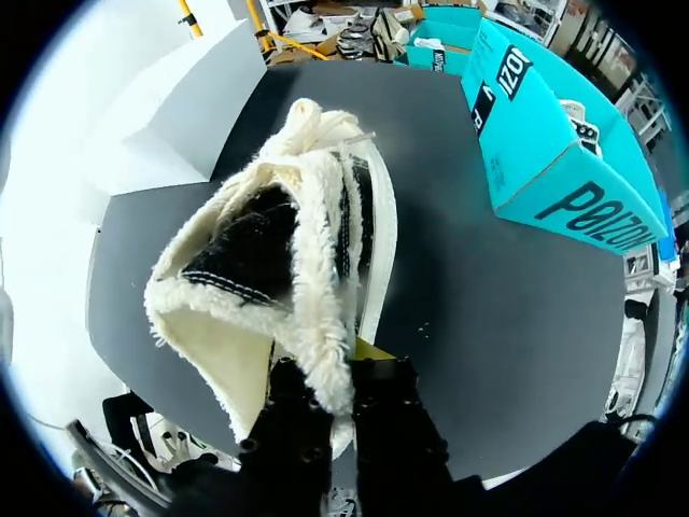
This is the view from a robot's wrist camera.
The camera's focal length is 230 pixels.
Question: depth of the spot at 446,144 relative to the spot at 530,308, how much more
[millimetres] Leave out the unit.
Answer: 55

Question: How far away from the viewer does the white box located at 184,108 sit, in millimetres? Leave out the unit.
Answer: 181

Question: Which is nearer in depth, the spot at 381,321 or the spot at 423,77?
Answer: spot at 381,321

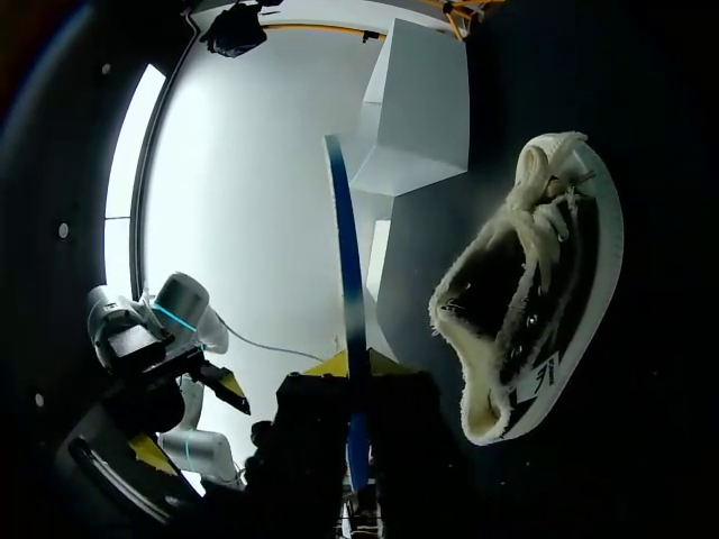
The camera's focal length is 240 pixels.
Question: depth of the spot at 397,211 relative to the shoe located at 539,292, how much more
[millimetres] Leave out the unit.
Answer: 544

Question: How far away from the viewer does the spot at 215,152 sit, in millimetres? Leave out the unit.
Answer: 1247

Question: Which is nearer in depth, the spot at 522,104 or the spot at 242,193?
Answer: spot at 522,104

